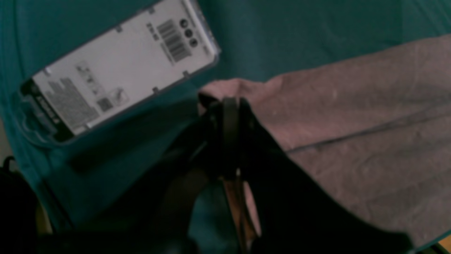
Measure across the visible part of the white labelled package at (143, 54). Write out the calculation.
Actual size ≈ 12.4 cm
Opposite edges: (33, 113), (206, 22)
Apparent size = √((206 - 33)² + (113 - 22)²) = 195 px
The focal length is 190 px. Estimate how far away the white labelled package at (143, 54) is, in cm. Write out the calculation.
Depth = focal length × actual size / apparent size = 190 × 12.4 / 195 = 12.1 cm
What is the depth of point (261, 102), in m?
0.149
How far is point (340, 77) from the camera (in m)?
0.153
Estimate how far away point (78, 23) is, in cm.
12.6
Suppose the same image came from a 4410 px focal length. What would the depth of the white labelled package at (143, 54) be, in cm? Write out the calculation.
Depth = focal length × actual size / apparent size = 4410 × 12.4 / 195 = 280.4 cm
